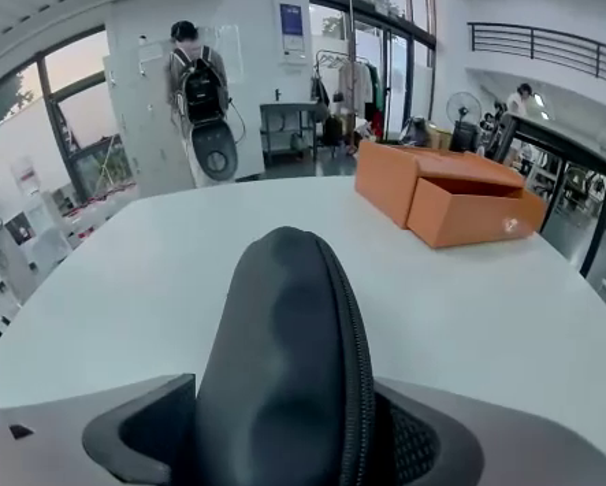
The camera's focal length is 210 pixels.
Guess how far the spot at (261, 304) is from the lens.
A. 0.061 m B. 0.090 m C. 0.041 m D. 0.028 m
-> B
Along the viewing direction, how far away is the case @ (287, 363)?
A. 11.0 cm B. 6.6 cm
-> B
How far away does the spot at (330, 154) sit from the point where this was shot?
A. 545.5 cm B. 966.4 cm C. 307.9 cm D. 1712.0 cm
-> C
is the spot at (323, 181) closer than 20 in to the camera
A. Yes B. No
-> A
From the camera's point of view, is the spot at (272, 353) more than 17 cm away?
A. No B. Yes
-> A
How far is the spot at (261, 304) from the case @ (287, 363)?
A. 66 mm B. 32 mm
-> B
